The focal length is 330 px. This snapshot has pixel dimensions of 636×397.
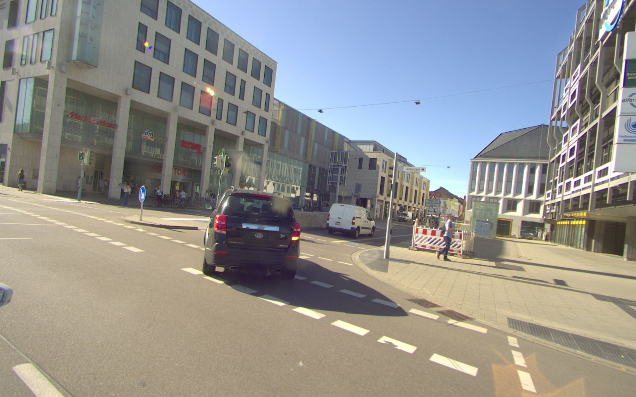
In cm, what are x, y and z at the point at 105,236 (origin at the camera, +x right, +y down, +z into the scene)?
(-590, 76, 903)

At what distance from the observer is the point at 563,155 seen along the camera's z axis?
27329 mm

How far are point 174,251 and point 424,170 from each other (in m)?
8.08

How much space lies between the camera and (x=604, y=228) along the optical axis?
2972 centimetres

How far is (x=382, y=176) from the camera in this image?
72550 millimetres

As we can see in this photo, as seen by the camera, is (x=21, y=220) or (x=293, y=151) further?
(x=293, y=151)

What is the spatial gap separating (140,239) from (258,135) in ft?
127

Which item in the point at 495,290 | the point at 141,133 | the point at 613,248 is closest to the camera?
the point at 495,290

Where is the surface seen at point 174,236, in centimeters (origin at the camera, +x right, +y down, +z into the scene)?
(-471, 90, 1059)

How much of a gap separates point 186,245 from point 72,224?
13.7 feet

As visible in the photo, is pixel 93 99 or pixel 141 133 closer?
pixel 93 99

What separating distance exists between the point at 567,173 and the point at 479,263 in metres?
18.5

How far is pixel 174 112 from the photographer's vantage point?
3477 centimetres

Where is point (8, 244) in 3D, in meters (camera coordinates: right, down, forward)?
(-6.19, 0.71, 6.51)

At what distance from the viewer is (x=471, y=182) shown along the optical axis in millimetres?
61383

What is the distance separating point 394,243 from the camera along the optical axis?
18808 millimetres

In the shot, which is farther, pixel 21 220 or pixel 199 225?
pixel 199 225

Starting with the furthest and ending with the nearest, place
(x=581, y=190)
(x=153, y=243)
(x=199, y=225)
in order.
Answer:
(x=581, y=190) → (x=199, y=225) → (x=153, y=243)

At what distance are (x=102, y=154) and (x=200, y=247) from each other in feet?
107

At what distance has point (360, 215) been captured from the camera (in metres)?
18.5

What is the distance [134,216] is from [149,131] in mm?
24846

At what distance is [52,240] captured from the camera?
24.5 feet

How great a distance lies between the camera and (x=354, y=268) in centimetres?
910
